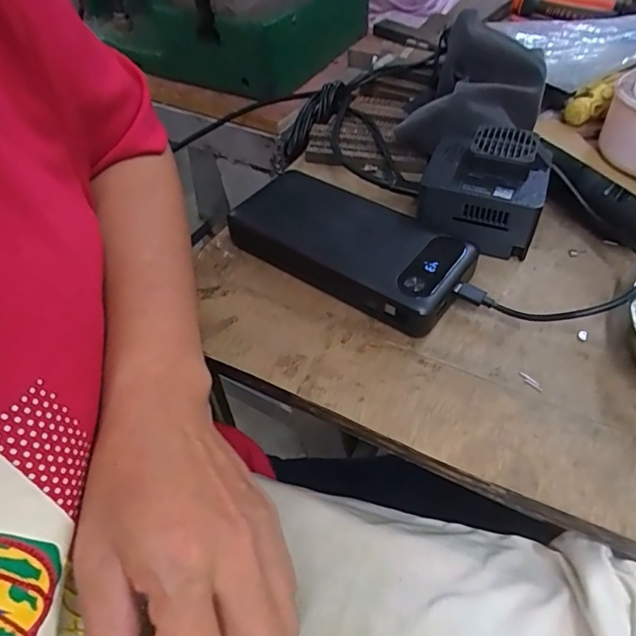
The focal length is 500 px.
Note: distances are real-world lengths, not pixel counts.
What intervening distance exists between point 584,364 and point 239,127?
17.59 inches

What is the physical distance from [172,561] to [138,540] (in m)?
0.01

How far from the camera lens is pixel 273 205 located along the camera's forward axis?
0.34m

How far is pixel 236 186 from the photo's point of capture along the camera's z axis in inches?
25.23

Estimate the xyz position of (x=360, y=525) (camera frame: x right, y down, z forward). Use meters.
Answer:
(0.022, 0.106, 0.254)

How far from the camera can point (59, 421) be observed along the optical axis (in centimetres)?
18.8

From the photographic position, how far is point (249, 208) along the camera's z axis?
33.9 cm

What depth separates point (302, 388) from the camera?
268mm

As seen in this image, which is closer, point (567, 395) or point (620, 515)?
point (620, 515)

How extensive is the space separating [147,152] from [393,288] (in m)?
0.17

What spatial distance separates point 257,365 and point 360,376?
5.8 cm

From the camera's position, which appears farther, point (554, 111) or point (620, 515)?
point (554, 111)

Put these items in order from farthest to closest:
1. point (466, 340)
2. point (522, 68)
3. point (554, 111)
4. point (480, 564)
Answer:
point (554, 111) > point (522, 68) > point (466, 340) > point (480, 564)

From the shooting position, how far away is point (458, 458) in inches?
9.35

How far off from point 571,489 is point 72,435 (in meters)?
0.21

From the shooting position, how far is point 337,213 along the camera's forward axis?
32.6cm

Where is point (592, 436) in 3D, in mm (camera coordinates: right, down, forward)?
(136, 59, 241)

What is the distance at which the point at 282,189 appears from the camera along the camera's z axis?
1.154 feet

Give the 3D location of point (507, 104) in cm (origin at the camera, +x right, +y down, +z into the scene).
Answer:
(14.6, -16.5, 37.2)

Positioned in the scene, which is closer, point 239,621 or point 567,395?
point 239,621

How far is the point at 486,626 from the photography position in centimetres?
21.5

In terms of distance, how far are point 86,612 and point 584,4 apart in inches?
28.69

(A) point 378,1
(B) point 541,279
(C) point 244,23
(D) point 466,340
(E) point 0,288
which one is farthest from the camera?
(A) point 378,1
